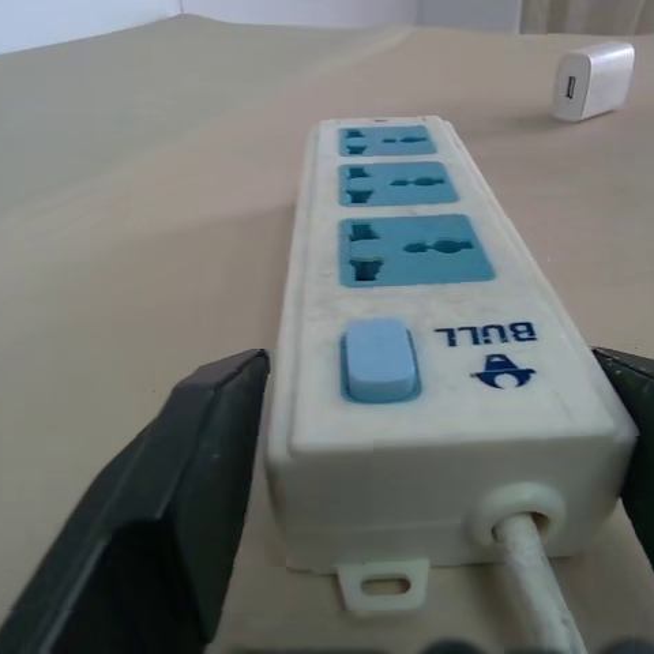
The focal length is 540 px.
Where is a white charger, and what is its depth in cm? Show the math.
Pixel: (594, 78)
Endpoints: (555, 81), (630, 81)
Size in the image = 630 - 555 = 75 px
Real size: about 4.4 cm
Depth = focal length * real size / size in the image = 540 * 4.4 / 75 = 31.7 cm
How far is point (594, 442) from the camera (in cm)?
7.9
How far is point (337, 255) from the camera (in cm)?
12.4
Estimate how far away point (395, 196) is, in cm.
15.1
